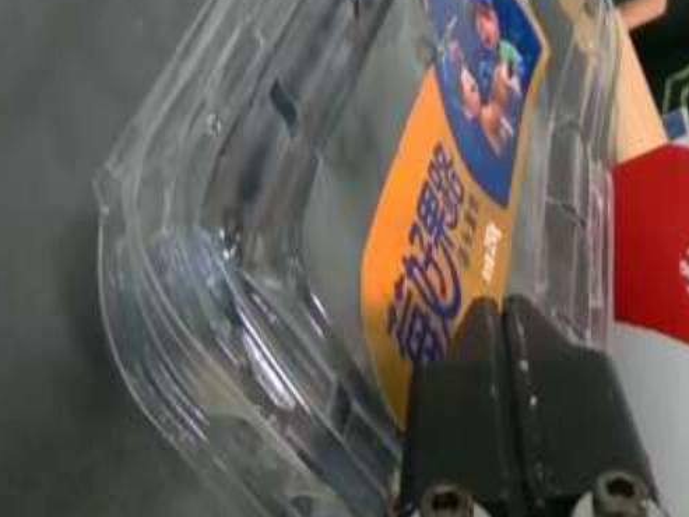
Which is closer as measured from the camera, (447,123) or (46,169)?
(46,169)

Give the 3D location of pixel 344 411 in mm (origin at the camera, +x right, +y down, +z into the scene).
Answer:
(1, 23, 138)

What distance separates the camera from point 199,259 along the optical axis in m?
0.128

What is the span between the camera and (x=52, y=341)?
10.4cm

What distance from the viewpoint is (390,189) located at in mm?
159

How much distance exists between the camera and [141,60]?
0.441 ft

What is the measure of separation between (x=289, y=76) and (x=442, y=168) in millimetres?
43

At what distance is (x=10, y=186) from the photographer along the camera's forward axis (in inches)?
4.16

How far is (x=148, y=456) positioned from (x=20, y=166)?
0.038 meters

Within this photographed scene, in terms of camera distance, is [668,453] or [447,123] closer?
[447,123]

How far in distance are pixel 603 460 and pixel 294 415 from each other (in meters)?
0.058

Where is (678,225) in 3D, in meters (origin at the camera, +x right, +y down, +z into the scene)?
(0.161, -0.012, 0.309)

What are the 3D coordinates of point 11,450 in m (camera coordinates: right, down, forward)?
(-0.043, 0.019, 0.096)

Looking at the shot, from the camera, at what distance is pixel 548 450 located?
0.103 metres

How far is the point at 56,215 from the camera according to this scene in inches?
4.34

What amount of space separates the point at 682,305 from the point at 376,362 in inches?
8.16

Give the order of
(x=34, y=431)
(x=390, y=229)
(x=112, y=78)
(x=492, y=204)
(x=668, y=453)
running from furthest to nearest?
(x=668, y=453) > (x=492, y=204) > (x=390, y=229) > (x=112, y=78) > (x=34, y=431)

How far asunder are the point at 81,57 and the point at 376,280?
65 mm

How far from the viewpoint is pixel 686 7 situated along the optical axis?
5.394ft

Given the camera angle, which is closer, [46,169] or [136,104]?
[46,169]

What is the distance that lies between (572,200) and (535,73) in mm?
32

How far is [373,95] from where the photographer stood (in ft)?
0.533

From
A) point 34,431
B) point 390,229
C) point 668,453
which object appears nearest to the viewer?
point 34,431
